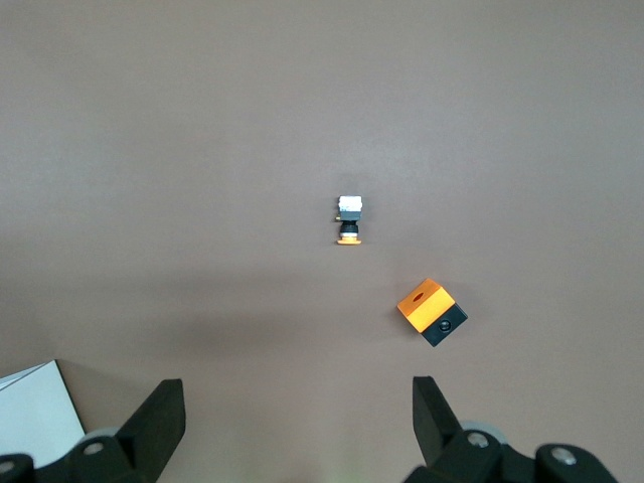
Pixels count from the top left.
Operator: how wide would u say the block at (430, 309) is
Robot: 9.0 centimetres
